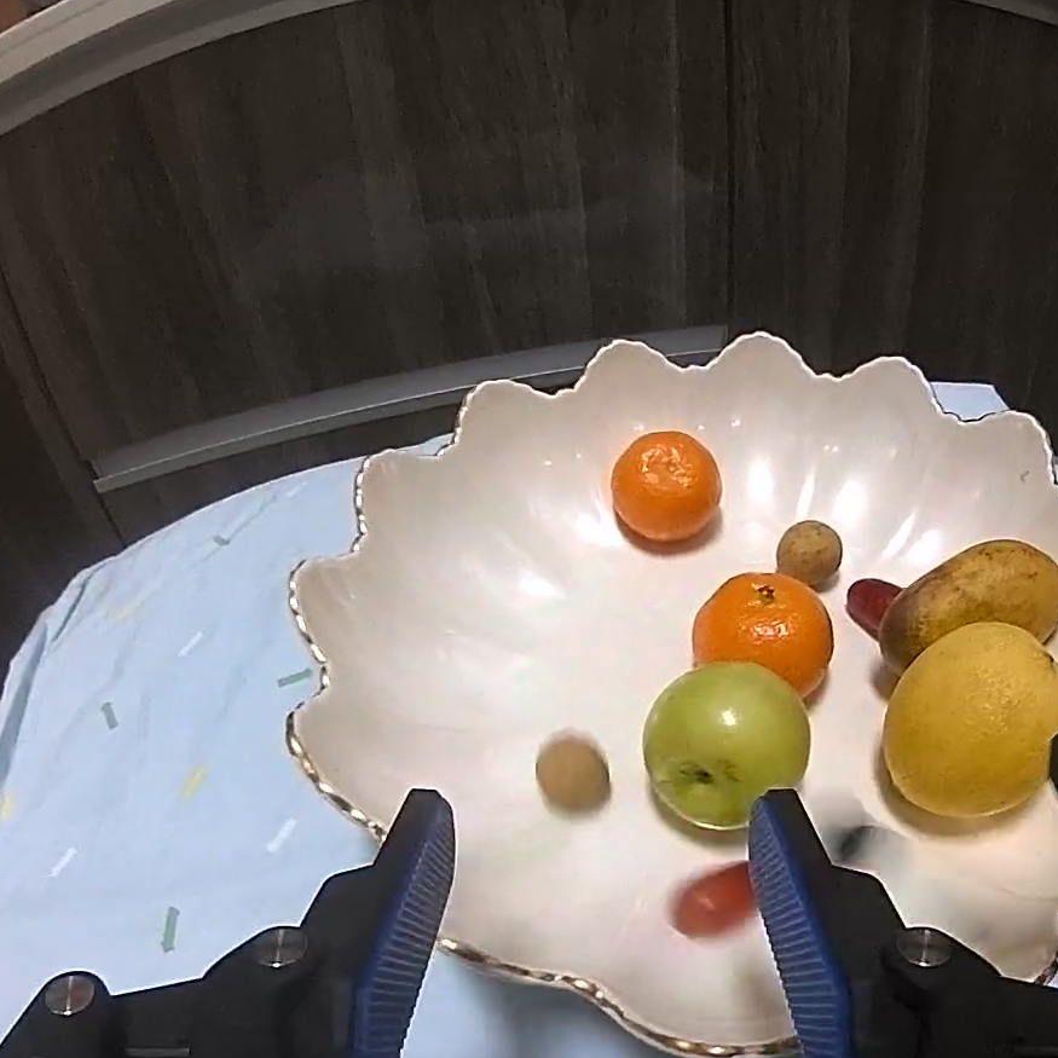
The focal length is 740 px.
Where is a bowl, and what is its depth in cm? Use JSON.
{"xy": [491, 611], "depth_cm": 28.0}
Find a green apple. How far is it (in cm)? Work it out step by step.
Pixel: (727, 732)
Opposite edges: (656, 792), (791, 689)
Apparent size = sqrt((791 - 656)**2 + (792 - 689)**2) = 170 px
True size ~ 4.7 cm
Depth = focal length * true size / apparent size = 740 * 4.7 / 170 = 20.5 cm
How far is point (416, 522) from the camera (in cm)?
26.7
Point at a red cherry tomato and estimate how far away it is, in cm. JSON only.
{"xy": [713, 901], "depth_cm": 20.0}
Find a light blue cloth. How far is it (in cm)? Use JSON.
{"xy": [142, 824], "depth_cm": 22.9}
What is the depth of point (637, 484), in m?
0.29
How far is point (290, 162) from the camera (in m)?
0.42
